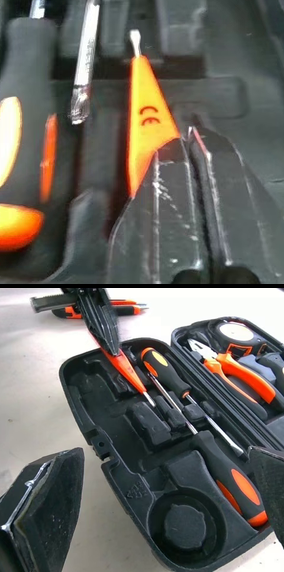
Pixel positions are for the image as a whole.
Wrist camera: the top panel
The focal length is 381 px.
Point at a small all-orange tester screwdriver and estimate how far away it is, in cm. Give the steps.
Position in the image: (146, 117)
Opposite edges: (129, 114), (171, 115)
Apparent span = √((171 − 129)² + (115 − 114)²) = 42 px
Actual span ≈ 1.2 cm
Depth = focal length × actual span / apparent span = 381 × 1.2 / 42 = 10.9 cm
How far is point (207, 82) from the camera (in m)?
0.140
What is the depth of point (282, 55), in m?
0.150
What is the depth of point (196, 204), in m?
0.065
